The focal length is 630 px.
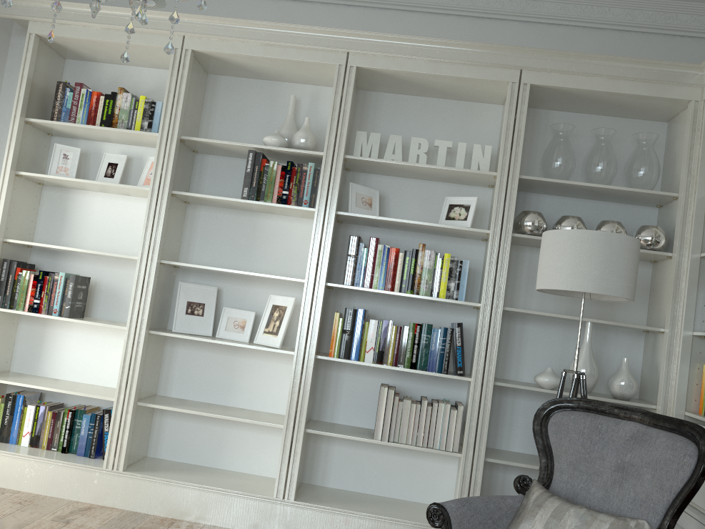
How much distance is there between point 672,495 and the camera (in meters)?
2.19

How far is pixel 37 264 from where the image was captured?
13.3 feet

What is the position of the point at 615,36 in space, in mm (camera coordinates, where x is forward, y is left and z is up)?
(3869, -1601, 1385)

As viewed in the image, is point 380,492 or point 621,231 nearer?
point 621,231

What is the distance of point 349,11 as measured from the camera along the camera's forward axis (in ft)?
13.2

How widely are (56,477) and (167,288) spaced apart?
1.21 m

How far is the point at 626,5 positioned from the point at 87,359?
13.0 ft

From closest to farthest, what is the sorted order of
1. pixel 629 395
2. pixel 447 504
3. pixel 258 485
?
pixel 447 504 → pixel 629 395 → pixel 258 485

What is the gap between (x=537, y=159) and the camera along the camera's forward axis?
3841 mm

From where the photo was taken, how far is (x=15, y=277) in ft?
12.3

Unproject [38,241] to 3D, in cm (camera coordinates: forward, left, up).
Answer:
(406, 202, 15)

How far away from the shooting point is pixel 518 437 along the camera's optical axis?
3.71 metres

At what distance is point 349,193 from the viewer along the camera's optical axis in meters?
3.65

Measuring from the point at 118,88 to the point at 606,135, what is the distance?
304 cm

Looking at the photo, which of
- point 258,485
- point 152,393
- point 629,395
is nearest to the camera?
point 629,395

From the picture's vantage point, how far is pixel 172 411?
153 inches

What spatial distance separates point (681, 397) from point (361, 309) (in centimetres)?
171

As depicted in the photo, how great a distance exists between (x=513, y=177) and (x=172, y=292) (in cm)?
216

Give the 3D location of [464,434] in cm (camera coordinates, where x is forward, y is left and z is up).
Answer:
(340, -60, -91)

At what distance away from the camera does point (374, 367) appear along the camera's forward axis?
3813 millimetres

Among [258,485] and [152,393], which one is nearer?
[258,485]

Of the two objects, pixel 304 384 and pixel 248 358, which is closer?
pixel 304 384

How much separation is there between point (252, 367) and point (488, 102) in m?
2.17
